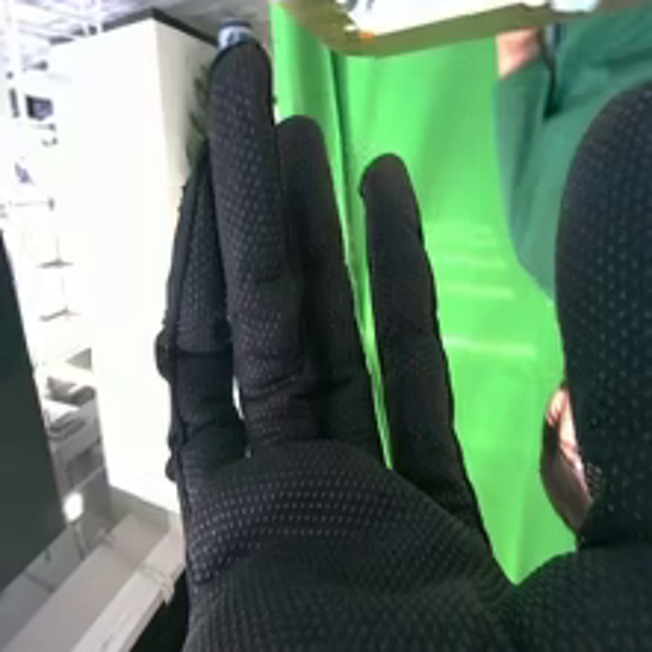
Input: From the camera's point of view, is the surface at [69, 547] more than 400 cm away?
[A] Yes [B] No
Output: B
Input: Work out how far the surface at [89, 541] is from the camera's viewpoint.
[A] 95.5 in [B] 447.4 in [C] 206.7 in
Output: A
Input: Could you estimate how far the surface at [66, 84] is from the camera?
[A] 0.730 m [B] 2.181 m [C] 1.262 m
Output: B
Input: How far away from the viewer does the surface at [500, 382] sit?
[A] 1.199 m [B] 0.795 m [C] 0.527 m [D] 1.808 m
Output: A
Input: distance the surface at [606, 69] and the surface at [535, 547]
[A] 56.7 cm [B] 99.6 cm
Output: B
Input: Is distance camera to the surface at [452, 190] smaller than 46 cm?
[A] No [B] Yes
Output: A
